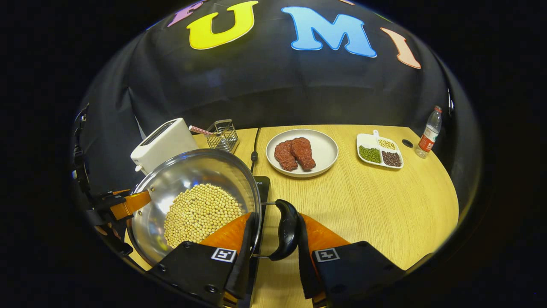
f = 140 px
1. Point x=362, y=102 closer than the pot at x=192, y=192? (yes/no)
No.
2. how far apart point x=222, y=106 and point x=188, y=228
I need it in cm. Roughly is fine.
56 cm.
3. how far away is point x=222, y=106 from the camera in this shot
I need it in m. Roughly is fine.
0.55 m.
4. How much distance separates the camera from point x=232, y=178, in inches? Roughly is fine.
8 in.
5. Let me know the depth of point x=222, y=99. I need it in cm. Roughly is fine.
53 cm.
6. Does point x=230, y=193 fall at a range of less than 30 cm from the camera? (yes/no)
Yes.
